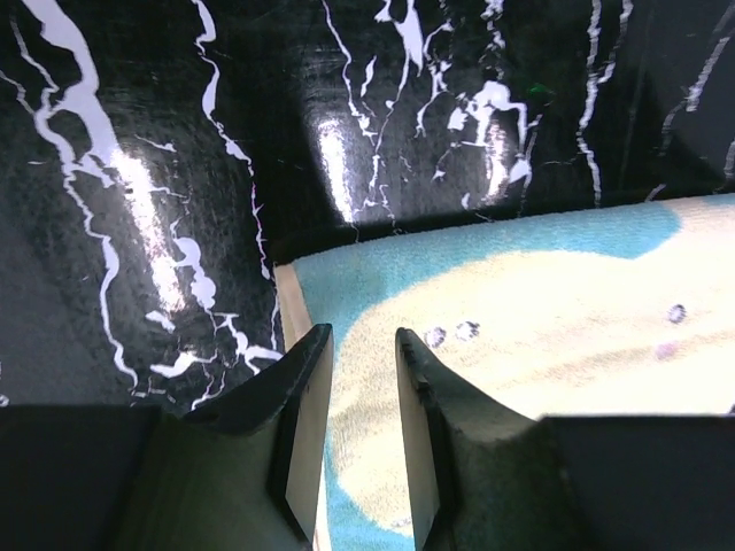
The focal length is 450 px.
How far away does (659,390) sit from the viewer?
0.236m

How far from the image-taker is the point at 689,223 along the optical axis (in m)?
0.191

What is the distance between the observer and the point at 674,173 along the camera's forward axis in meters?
0.193

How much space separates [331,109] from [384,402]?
120mm

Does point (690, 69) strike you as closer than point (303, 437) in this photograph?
No

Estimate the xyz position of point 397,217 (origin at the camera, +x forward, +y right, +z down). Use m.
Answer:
(0.170, 0.011, -0.024)

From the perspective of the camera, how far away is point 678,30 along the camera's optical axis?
166 millimetres

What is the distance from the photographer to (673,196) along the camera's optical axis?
0.652 ft

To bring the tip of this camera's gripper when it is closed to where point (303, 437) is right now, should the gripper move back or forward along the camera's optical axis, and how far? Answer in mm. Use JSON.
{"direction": "back", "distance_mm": 64}

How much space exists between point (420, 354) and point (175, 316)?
99 mm

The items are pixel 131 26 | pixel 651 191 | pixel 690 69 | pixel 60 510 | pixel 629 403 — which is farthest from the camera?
pixel 629 403

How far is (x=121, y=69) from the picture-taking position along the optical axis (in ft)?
0.421

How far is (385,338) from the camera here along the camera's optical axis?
0.181 meters

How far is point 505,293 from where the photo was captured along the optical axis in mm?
187

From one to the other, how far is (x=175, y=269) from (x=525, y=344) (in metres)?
0.149

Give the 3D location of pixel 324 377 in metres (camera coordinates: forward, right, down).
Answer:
(0.120, -0.012, 0.026)

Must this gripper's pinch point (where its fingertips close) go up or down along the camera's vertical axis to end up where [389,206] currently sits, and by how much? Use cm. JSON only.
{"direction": "up", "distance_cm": 4.7}

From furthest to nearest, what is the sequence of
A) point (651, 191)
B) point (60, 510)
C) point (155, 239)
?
point (651, 191) → point (155, 239) → point (60, 510)

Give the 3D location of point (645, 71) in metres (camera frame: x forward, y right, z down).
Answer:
(0.169, 0.106, -0.080)

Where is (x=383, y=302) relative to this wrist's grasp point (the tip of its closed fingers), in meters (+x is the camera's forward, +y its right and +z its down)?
(0.025, 0.007, -0.010)

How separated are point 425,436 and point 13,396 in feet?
0.550

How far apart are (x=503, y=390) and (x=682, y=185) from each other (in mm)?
122

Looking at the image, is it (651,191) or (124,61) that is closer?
(124,61)

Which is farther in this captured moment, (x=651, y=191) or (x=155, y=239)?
(x=651, y=191)

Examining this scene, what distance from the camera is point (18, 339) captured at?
0.504 ft

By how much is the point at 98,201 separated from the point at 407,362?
0.364ft

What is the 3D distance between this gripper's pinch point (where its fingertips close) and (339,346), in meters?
0.030
